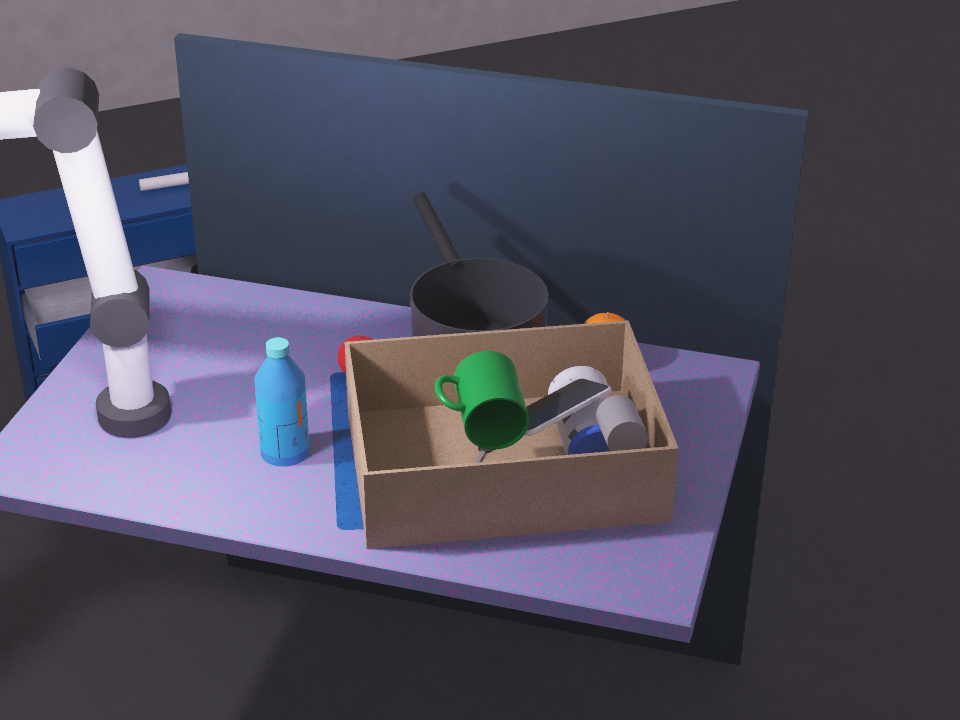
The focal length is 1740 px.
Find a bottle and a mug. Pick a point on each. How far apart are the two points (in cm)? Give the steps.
Bottle: at (281, 407), depth ≈ 231.0 cm
Mug: at (482, 387), depth ≈ 223.4 cm
Difference in the image plane ≈ 26.8 cm
Depth difference = 231.0 - 223.4 = 7.6 cm
Total distance = √(difference in the image plane² + depth difference²) = √(26.8² + 7.6²) = 27.9 cm
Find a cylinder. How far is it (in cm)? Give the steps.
Location: (621, 424)
Edge pixels: (602, 432), (639, 417)
Apparent size = √((639 - 602)² + (432 - 417)²) = 40 px
Actual size ≈ 5.1 cm
Depth = focal length × actual size / apparent size = 1740 × 5.1 / 40 = 221.8 cm
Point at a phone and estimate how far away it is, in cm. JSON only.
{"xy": [563, 403], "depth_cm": 231.0}
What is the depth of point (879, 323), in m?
4.177
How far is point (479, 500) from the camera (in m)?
2.206
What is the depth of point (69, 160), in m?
2.190
